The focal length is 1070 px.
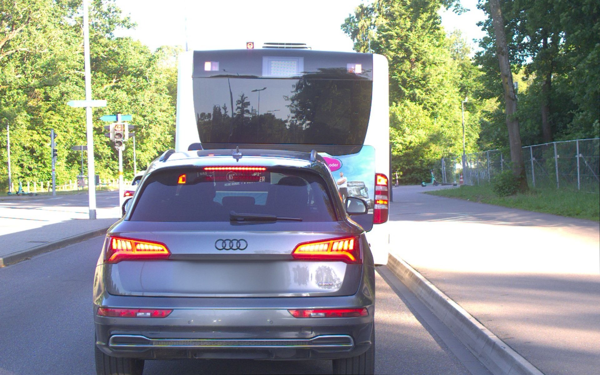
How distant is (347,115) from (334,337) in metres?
6.16

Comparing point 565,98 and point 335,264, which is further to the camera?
point 565,98

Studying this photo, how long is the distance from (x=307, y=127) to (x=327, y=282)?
5.90m

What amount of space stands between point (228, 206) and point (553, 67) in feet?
135

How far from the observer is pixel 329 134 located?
12.3m

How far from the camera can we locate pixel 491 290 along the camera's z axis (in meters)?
11.8

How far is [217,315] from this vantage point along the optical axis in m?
6.52

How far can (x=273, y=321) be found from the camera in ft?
21.3

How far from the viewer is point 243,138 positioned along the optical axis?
1236 cm

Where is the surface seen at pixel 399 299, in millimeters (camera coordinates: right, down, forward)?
(1196, 1347, 12584)

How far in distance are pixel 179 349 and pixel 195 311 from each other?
0.84 ft

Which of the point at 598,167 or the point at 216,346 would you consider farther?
the point at 598,167

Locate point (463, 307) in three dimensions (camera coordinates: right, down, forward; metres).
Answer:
(1.63, 1.21, 10.53)

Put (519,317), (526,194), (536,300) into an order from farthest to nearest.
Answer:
(526,194)
(536,300)
(519,317)

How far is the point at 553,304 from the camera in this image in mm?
10378

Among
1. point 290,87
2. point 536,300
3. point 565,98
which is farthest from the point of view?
point 565,98

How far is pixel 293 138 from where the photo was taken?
1232 cm

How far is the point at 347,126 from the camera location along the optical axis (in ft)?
40.4

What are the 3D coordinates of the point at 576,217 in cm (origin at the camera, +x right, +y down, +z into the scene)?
(660, 78, 2541)

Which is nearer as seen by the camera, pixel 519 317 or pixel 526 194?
pixel 519 317

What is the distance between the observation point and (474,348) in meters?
9.07

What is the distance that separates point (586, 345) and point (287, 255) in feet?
9.20

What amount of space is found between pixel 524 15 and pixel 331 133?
33.9m
